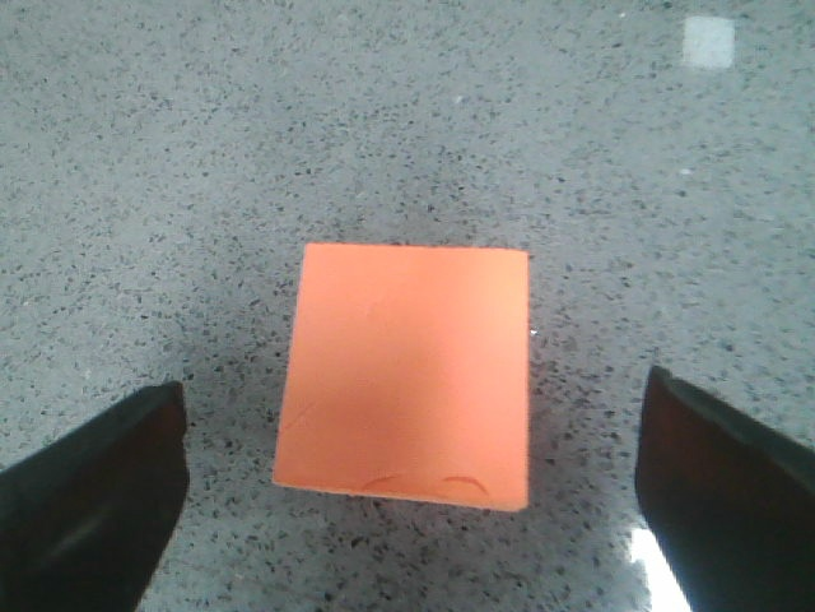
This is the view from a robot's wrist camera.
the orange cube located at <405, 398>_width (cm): 6
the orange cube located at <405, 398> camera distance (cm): 15
